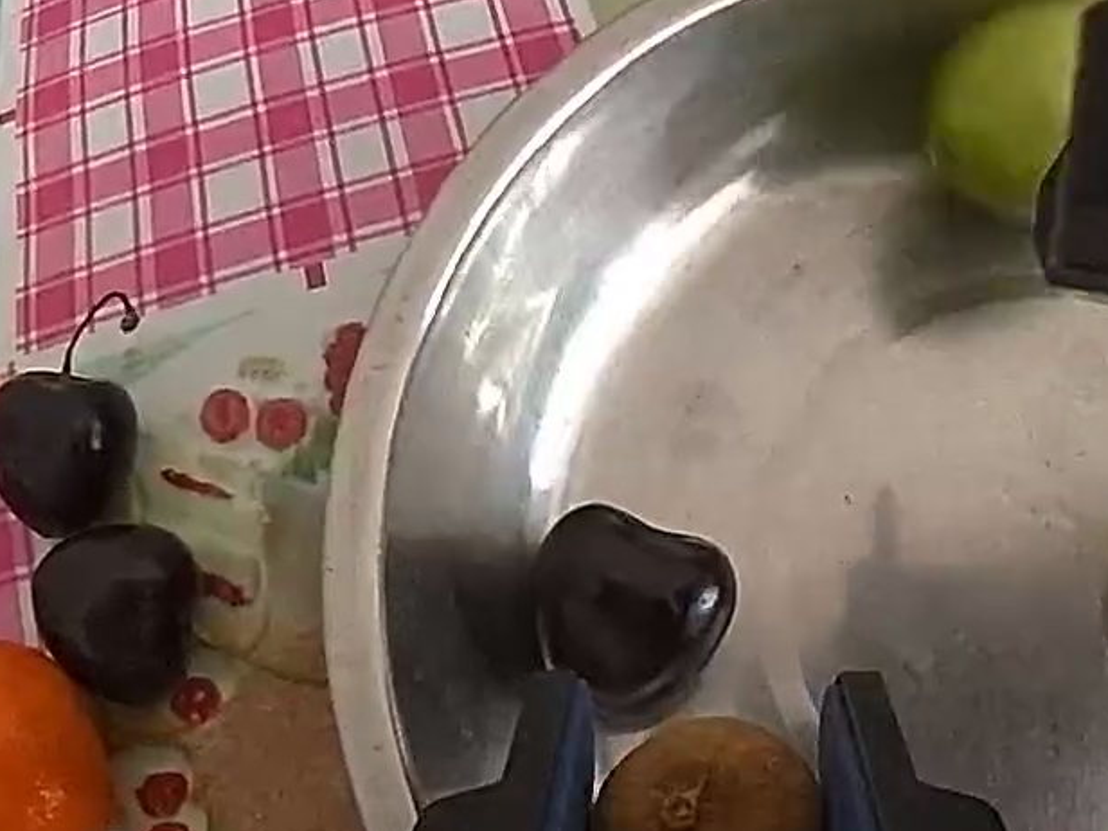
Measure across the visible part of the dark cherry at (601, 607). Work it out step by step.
True size ≈ 2.7 cm
Endpoints: (532, 583), (716, 647)
Apparent size = √((716 − 532)² + (647 − 583)²) = 195 px
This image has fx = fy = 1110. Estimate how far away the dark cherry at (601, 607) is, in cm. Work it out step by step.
Distance = focal length × true size ÷ apparent size = 1110 × 2.7 ÷ 195 = 15.4 cm
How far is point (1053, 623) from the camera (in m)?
0.174
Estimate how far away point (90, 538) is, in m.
0.151
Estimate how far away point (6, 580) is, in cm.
16.5
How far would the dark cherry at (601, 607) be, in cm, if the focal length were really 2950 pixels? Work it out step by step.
Distance = focal length × true size ÷ apparent size = 2950 × 2.7 ÷ 195 = 40.8 cm
